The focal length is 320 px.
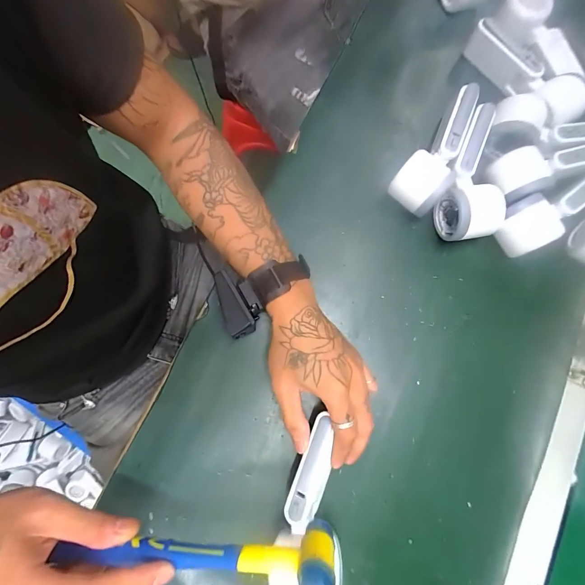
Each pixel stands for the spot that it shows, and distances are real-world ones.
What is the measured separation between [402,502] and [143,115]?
1.492ft

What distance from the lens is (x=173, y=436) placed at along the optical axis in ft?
1.121

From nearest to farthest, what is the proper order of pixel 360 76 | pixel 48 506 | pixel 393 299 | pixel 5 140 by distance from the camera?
pixel 5 140, pixel 48 506, pixel 393 299, pixel 360 76

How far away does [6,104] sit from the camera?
19.0 cm

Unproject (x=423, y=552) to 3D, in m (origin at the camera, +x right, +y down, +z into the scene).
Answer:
(0.132, 0.264, 0.326)

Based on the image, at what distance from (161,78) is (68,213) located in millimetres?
146

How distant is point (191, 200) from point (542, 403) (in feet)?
1.412

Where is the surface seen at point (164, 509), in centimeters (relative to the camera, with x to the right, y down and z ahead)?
(-13.0, 22.0, 32.5)

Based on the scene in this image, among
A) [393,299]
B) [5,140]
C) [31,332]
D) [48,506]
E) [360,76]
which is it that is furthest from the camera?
[360,76]

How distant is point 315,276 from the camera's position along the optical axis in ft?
1.224

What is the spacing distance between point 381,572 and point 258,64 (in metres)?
0.731

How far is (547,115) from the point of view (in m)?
0.365

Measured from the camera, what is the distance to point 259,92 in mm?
567

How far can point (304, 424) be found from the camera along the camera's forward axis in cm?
30.2

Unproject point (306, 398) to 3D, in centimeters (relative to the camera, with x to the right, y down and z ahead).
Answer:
(1.5, 11.3, 34.4)

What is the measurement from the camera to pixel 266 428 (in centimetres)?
34.5

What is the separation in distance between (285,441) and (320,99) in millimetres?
408

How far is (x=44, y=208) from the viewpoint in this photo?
23.7 cm

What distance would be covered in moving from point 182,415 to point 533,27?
2.016 feet

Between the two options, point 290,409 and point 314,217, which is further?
point 314,217

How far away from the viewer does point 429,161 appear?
1.170ft

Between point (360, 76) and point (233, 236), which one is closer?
point (233, 236)

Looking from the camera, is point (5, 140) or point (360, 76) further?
point (360, 76)
